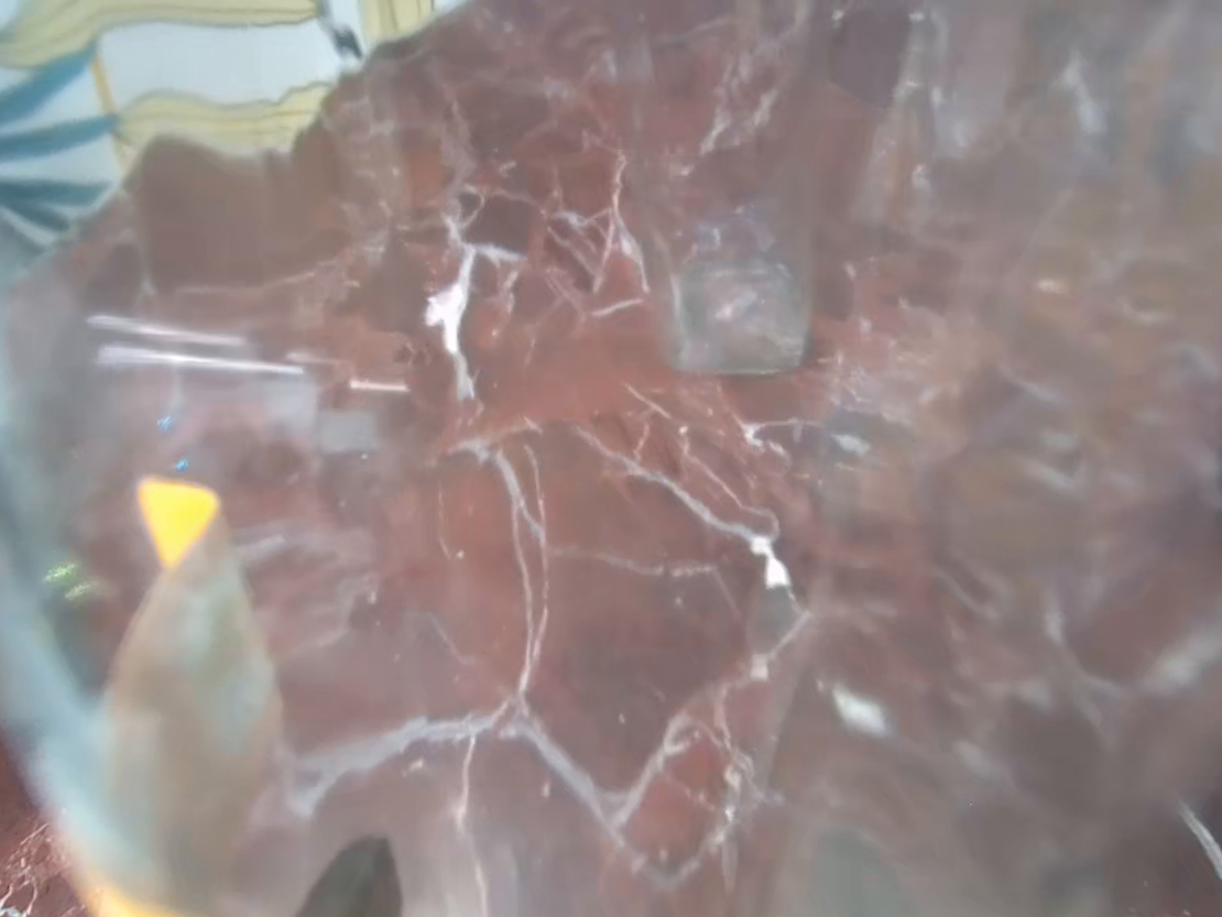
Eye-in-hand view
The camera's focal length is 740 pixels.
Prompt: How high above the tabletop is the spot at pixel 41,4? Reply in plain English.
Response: It's 7.0 cm up.

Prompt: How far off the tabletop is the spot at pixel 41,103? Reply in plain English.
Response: Its height is 3.8 cm.

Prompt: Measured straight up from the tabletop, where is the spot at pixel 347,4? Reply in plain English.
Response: Its height is 2.1 cm.

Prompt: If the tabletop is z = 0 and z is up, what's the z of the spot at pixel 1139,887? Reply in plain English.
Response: It's 0.0 cm up.

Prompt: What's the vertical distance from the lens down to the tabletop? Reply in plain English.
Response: It's 24.8 cm up.

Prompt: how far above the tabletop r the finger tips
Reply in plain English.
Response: The tips are 14.2 cm up.

